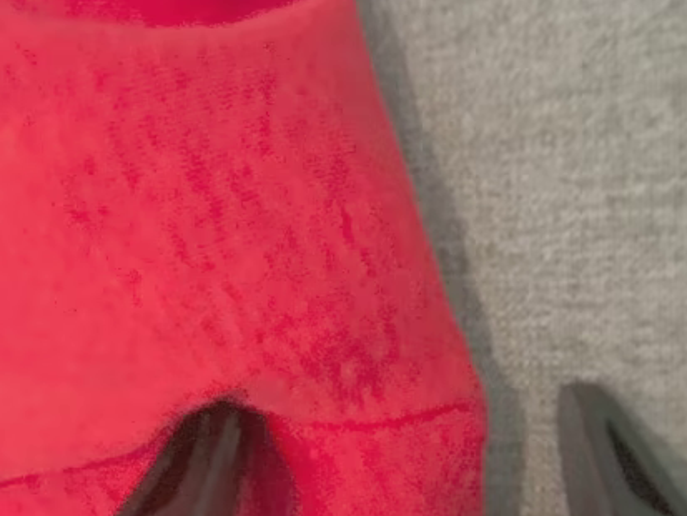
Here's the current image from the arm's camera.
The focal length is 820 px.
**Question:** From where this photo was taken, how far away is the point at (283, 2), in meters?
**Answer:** 0.105 meters.

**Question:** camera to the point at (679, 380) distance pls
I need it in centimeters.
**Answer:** 8.9 centimeters.

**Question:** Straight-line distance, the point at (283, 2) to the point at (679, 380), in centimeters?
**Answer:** 6.6 centimeters.

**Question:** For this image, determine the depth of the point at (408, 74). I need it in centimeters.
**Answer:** 10.9 centimeters.

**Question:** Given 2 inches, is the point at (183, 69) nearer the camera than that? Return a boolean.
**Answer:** False

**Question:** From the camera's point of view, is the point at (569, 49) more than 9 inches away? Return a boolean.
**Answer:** False

